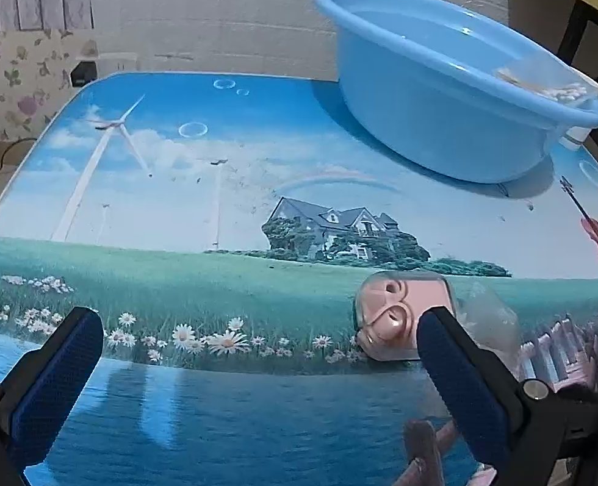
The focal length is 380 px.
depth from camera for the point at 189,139 Its depth is about 25.2cm.
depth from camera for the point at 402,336 Its depth is about 14.8cm.
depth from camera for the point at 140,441 Its depth is about 12.3cm.
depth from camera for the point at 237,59 Its depth is about 74.9cm.
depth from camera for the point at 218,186 Its depth is about 22.3cm.
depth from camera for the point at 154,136 Its depth is about 25.0cm.
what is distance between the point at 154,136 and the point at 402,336 About 21.3cm, straight-line.
